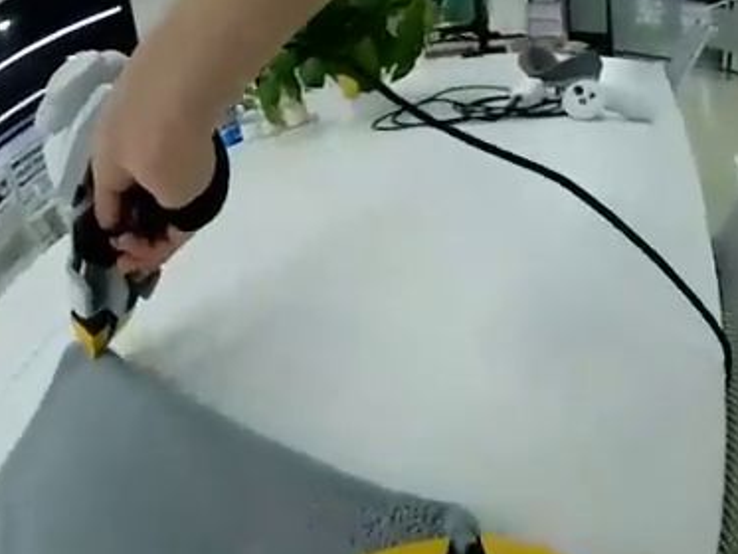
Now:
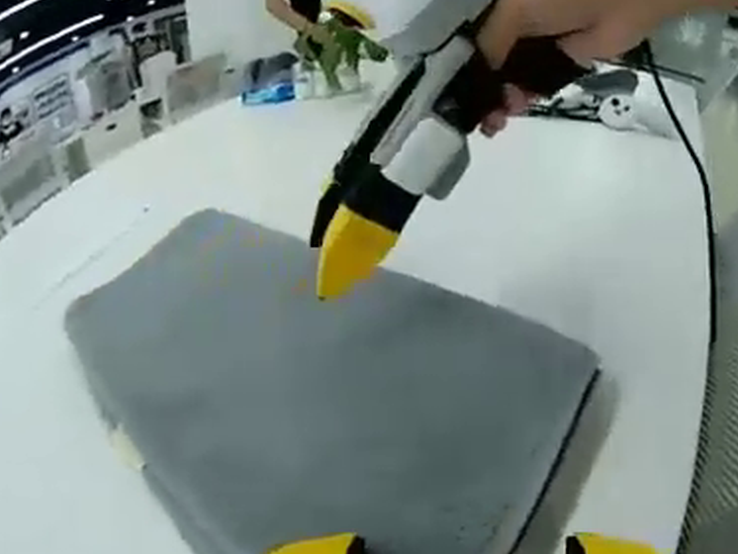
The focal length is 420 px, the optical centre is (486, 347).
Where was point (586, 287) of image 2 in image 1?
[560, 330]
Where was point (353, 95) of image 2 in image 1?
[298, 129]
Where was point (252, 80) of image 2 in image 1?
hidden
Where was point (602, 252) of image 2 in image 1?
[578, 275]
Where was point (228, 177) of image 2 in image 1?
hidden
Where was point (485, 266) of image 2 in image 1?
[428, 320]
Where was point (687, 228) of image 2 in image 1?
[681, 223]
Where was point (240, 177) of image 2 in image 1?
hidden
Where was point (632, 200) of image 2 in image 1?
[610, 199]
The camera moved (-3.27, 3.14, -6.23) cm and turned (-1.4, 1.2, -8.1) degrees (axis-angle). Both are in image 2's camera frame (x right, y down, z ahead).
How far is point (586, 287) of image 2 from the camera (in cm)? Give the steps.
Match in image 1: (560, 330)
Lens distortion: small
With the camera's turn undone = (560, 330) rotated by (1.4, -1.2, 8.1) degrees = (553, 330)
Disparity in y = 330 - 287 = 43 px
Pixels from centre = 330 - 347 = -17 px
Depth = (focal length · move down - pixels from centre · move ahead) / disparity = (420 · 3.14 - (-17) · (-6.23)) / 43 = (1318.8 - 105.91) / 43 = 1212.89 / 43 = 28.2 cm
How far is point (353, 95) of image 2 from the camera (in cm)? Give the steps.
Match in image 1: (298, 129)
Lens distortion: too large to triangulate
Estimated depth ≈ 70.1 cm
